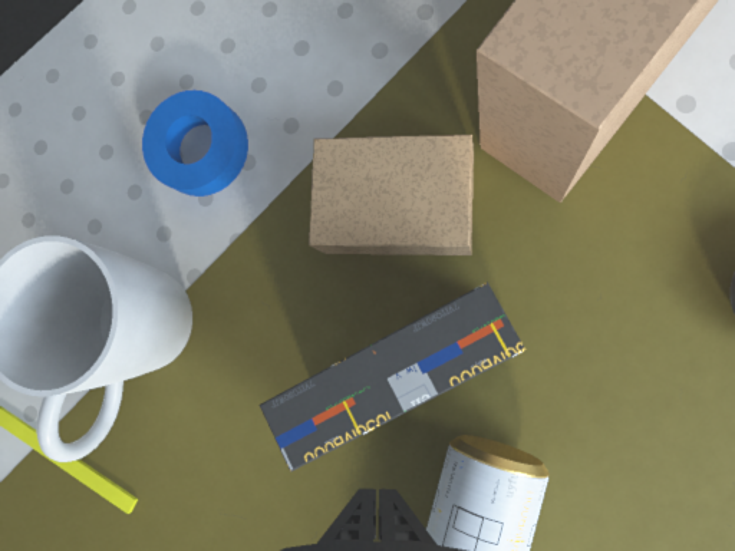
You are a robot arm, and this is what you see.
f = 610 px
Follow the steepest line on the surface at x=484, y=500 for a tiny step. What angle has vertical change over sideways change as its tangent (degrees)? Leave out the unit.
6
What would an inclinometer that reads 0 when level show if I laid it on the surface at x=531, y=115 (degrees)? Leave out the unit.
90
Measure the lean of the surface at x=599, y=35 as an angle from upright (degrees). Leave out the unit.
90
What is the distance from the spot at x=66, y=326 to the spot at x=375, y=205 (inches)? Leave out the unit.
8.1
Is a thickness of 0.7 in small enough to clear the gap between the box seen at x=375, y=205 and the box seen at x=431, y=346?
Yes
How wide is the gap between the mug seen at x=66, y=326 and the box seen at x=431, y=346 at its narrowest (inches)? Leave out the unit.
3.2
